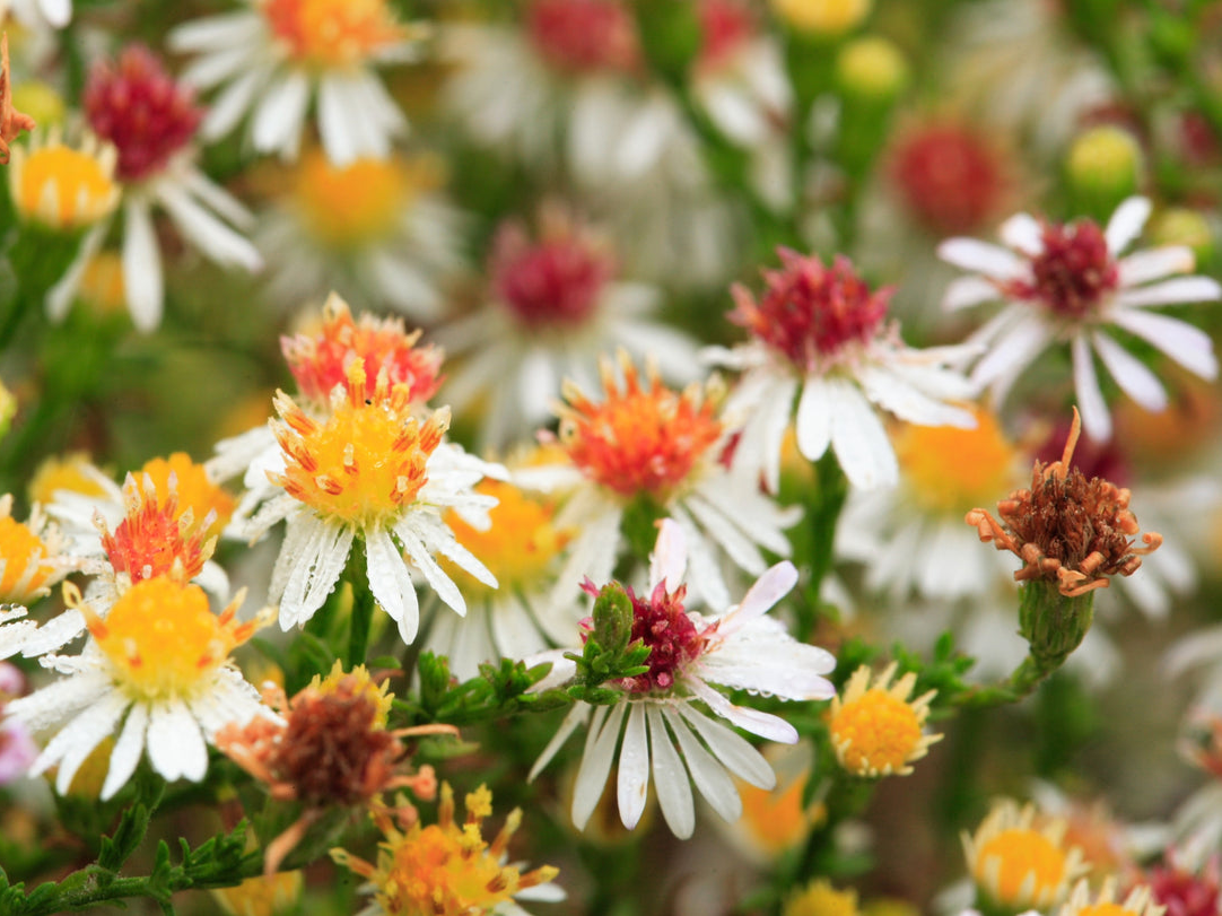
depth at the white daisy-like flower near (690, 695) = 10.7 centimetres.
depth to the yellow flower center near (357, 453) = 10.8 centimetres.
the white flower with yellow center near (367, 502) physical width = 1.3 centimetres.
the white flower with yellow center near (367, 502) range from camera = 10.8 centimetres.
